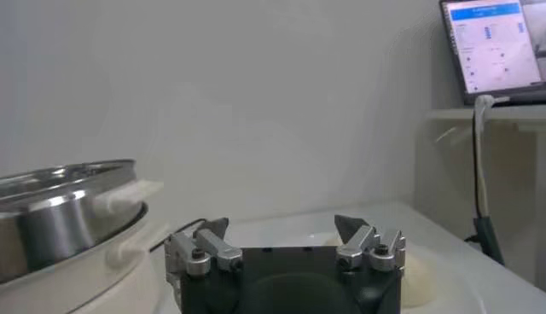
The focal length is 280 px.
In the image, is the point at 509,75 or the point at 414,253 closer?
the point at 414,253

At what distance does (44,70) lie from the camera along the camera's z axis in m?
0.645

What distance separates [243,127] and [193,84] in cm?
16.3

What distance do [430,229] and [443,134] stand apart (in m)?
0.328

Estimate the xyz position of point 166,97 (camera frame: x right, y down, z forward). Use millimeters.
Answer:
(-267, -159, 692)

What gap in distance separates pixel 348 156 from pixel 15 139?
0.829 metres

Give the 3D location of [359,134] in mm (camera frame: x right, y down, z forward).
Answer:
(232, -75, 769)

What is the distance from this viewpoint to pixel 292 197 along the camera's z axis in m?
0.773

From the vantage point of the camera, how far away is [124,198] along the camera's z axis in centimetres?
33.4

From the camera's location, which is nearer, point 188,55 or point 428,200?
point 188,55

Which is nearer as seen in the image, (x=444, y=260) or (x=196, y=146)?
(x=444, y=260)

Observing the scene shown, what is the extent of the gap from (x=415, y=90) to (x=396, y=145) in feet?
0.524

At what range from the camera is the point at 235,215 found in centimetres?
76.1

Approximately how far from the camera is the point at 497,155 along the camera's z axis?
0.688 meters

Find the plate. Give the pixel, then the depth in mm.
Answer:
(444, 257), 476 mm

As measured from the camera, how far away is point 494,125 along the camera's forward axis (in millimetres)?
611

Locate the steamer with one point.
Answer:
(60, 213)

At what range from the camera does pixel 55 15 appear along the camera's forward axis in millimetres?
625

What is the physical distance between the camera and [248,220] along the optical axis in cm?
74.8
